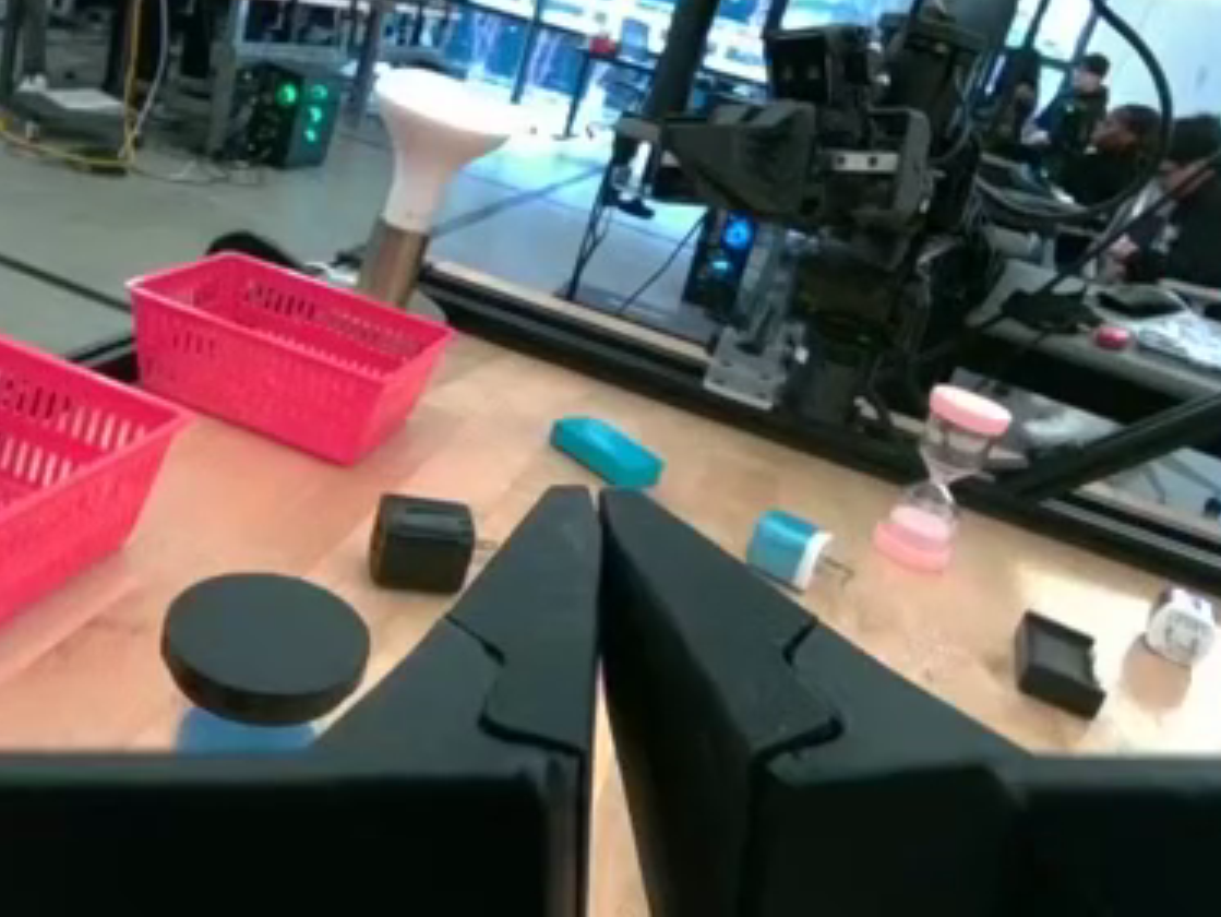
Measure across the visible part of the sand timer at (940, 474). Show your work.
Real size ≈ 10.6 cm
Edge pixels: (901, 563), (977, 393)
Size in the image = √((977 − 901)² + (563 − 393)²) = 186 px
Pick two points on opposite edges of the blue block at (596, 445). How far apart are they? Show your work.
Real size ≈ 6.5 cm
Edge pixels: (560, 421), (652, 483)
Size in the image = √((652 − 560)² + (483 − 421)²) = 111 px
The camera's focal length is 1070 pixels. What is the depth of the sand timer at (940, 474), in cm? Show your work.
Distance = focal length × real size / size in the image = 1070 × 10.6 / 186 = 61.0 cm
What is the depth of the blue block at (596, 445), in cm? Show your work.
Distance = focal length × real size / size in the image = 1070 × 6.5 / 111 = 62.7 cm
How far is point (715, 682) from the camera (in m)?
0.067
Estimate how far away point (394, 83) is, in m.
0.681
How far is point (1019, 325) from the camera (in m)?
1.046
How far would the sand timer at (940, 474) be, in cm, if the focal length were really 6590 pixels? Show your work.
Distance = focal length × real size / size in the image = 6590 × 10.6 / 186 = 375.6 cm
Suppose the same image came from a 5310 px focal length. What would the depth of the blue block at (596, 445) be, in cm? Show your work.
Distance = focal length × real size / size in the image = 5310 × 6.5 / 111 = 310.9 cm
